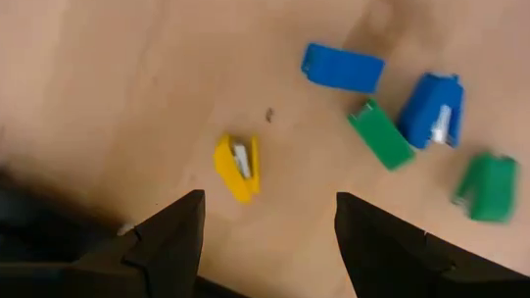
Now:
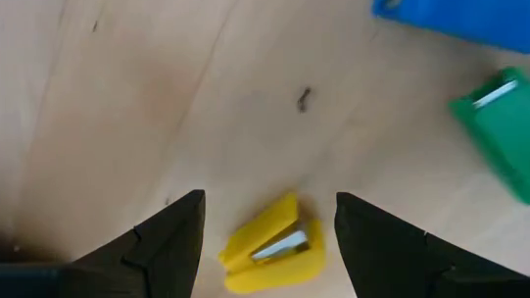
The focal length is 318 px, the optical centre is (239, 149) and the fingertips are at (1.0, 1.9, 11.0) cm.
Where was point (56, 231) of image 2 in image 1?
[122, 200]
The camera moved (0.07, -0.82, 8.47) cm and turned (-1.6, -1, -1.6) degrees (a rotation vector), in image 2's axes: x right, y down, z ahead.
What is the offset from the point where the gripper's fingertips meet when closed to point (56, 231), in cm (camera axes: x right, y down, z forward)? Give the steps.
Match in image 1: (122, 200)
Lens distortion: small
Without the rotation = (122, 200) rotated by (1.6, 1, 1.6) degrees = (127, 187)
Shift in x = 127 − 56 = 71 px
Pixels from centre = 127 − 239 = -112 px
Depth = (focal length × move right − pixels from centre × move ahead) / shift = (318 × 0.07 − (-112) × 8.47) / 71 = (22.26 − (-948.64)) / 71 = 970.9 / 71 = 13.7 cm
Right of the camera = (x − centre x) × depth / focal length = (56 − 239) × 13.7 / 318 = -7.9 cm
Down from the camera = (y − centre y) × depth / focal length = (231 − 149) × 13.7 / 318 = 3.5 cm
Offset = (right, down, depth) − fingertips = (-7.9, 3.5, 13.7) − (1.0, 1.9, 11.0) = (-8.9, 1.6, 2.7) cm
Between the fingers? no
